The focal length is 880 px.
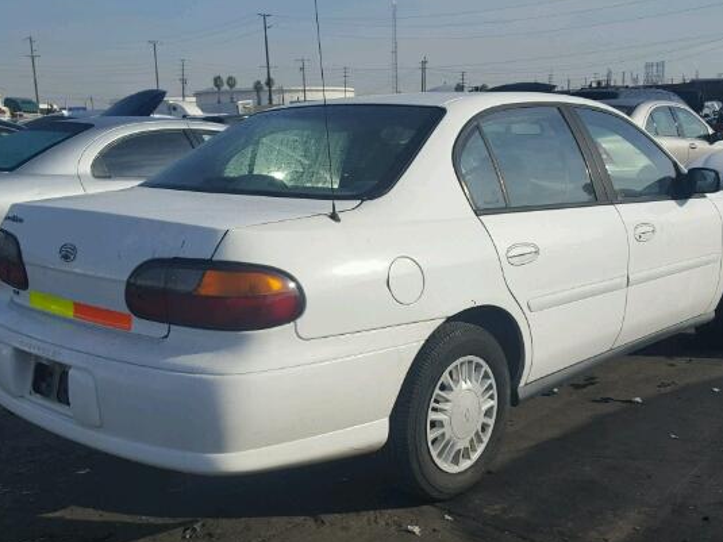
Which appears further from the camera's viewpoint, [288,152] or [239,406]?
[288,152]

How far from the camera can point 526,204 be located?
12.2 feet

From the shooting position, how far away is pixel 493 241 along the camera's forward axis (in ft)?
11.2

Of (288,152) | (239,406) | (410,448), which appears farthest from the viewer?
(288,152)

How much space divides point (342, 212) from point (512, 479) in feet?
4.56

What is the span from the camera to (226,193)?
352 cm

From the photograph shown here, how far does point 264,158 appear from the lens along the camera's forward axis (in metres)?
3.82

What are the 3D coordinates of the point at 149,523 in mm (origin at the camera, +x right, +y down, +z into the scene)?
(-793, 945, 3274)

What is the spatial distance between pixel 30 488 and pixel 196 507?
2.39 feet

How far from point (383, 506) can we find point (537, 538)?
614 millimetres

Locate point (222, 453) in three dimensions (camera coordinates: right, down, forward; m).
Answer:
(-0.43, 0.57, 2.71)

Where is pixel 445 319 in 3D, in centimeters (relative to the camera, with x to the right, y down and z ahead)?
(31, 18, 321)

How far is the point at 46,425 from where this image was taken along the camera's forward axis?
306 centimetres

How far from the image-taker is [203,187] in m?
3.68

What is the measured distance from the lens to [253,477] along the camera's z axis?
144 inches

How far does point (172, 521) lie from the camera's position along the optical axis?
3.29 m

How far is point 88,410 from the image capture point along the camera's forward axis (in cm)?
289

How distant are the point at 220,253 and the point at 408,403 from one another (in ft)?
2.89

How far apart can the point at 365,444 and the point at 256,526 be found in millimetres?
580

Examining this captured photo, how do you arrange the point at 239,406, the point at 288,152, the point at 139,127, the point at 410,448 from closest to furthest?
the point at 239,406, the point at 410,448, the point at 288,152, the point at 139,127

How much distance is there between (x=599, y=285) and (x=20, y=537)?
2.59 meters

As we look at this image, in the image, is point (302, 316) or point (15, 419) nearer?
point (302, 316)

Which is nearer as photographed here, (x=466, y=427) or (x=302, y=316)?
(x=302, y=316)
